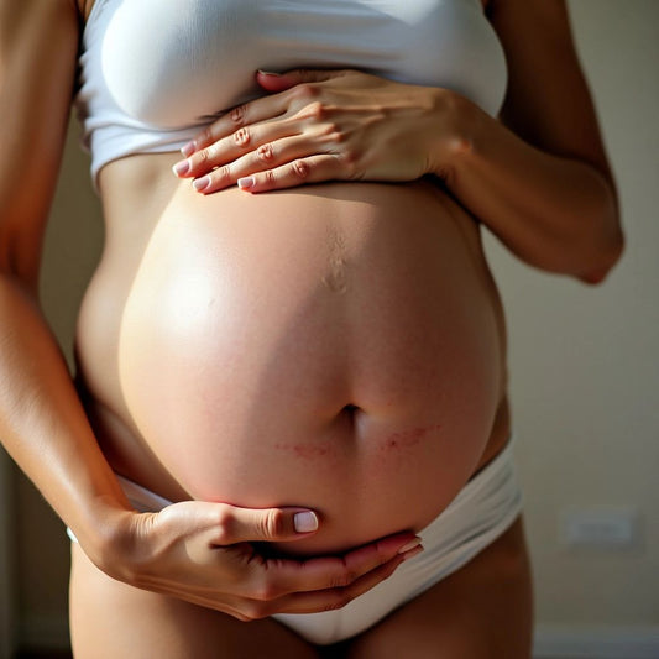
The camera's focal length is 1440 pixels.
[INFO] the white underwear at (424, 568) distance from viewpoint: 112.6 cm
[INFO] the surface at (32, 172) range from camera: 108.7 cm
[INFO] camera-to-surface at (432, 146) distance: 106.4 cm
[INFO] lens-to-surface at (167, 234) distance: 105.5 cm
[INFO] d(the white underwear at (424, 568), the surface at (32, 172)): 42.7 cm
